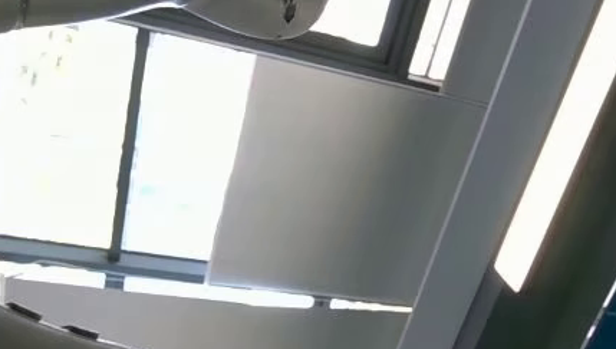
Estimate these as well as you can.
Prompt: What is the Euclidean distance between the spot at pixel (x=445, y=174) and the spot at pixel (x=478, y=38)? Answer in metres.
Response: 0.47

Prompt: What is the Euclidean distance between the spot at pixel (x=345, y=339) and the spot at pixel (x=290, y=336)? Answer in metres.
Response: 0.22

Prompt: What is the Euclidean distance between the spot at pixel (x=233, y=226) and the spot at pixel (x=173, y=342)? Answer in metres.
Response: 0.62

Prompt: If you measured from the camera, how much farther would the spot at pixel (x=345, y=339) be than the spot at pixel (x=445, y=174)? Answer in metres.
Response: 0.36

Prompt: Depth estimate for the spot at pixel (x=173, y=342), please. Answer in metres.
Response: 2.44

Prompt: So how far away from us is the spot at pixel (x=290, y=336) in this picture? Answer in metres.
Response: 2.46

